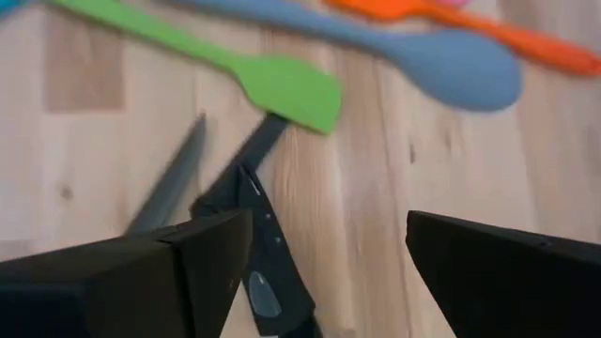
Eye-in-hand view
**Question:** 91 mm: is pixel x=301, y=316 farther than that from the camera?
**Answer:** Yes.

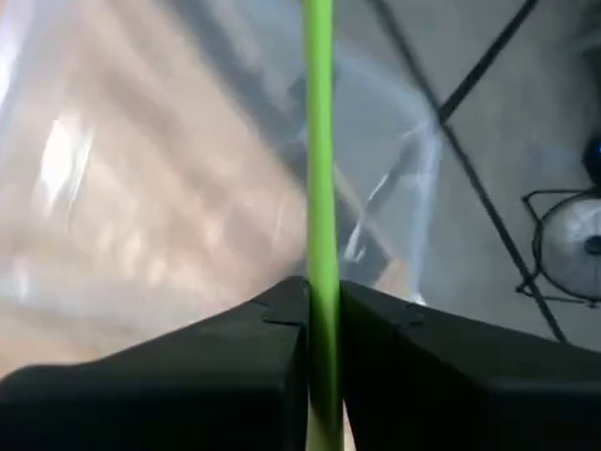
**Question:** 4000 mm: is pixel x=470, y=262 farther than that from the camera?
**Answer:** No.

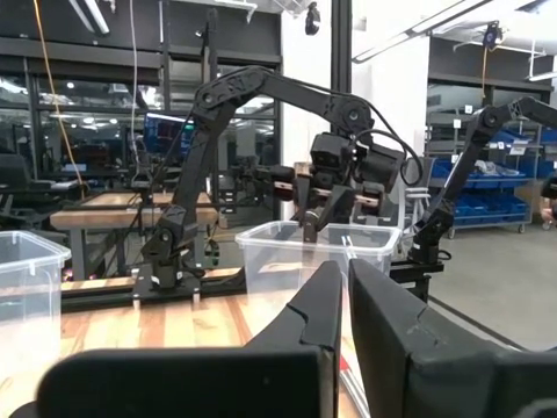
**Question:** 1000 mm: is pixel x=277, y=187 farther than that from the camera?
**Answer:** No.

